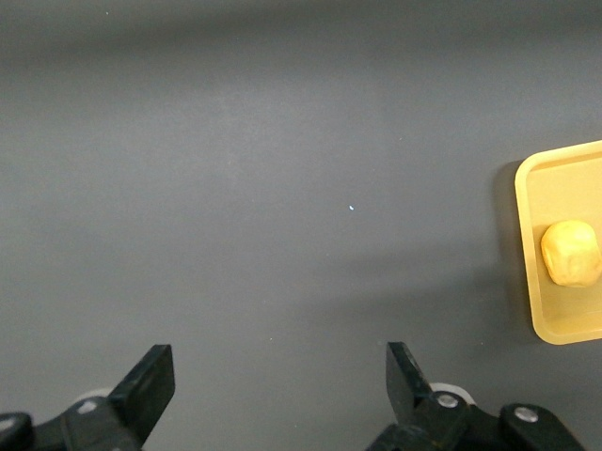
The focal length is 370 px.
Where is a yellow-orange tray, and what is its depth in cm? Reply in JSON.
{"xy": [559, 182], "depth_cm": 48.7}
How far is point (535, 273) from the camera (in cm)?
48.3
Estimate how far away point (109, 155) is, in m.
0.511
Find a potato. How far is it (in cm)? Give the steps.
Location: (569, 243)
Edges: (562, 221), (580, 287)
Size in the image = sqrt((580 - 562)^2 + (287 - 221)^2) = 68 px
True size ≈ 8.8 cm
Depth = focal length * true size / size in the image = 370 * 8.8 / 68 = 47.9 cm
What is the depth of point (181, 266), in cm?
52.5
